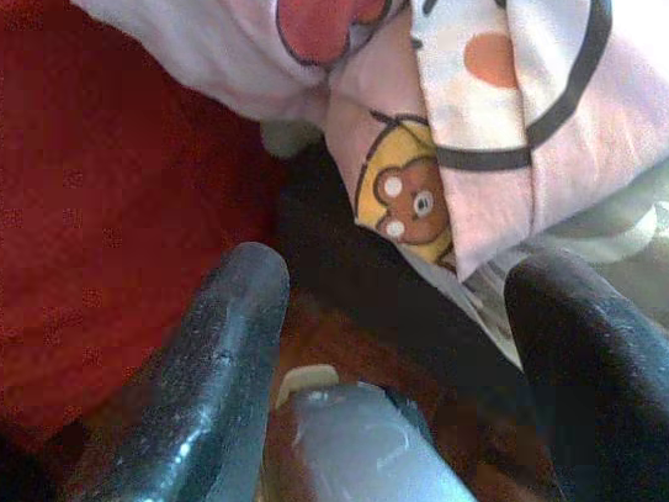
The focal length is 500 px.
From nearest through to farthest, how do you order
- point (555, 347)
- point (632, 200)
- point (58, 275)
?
1. point (555, 347)
2. point (632, 200)
3. point (58, 275)

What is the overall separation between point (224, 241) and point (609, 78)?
15.66 inches

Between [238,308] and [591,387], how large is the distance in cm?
5.2

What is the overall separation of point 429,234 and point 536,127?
77mm

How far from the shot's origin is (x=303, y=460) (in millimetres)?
174

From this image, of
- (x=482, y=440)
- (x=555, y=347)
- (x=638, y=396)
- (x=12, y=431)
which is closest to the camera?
(x=638, y=396)

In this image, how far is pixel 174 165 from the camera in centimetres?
42.4

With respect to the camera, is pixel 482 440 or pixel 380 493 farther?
pixel 482 440

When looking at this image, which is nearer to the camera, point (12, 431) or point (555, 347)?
point (555, 347)

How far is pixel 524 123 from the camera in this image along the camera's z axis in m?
0.228

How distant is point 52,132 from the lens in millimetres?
309

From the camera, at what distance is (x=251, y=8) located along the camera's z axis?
0.744 feet

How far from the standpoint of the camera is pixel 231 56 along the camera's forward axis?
24.8cm

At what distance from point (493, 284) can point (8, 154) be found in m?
0.309

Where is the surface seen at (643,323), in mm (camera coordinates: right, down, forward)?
(45, 11, 70)

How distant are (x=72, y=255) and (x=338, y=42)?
243 millimetres

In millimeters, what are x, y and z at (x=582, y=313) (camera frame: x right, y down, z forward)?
(38, 10, 75)

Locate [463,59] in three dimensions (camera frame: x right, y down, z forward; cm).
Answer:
(6.1, -9.0, 23.2)

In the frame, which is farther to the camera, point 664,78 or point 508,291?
point 664,78

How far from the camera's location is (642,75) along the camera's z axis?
218 millimetres

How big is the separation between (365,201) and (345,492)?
152 mm

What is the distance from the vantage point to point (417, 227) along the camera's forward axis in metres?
0.267

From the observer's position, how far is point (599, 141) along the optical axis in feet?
0.744
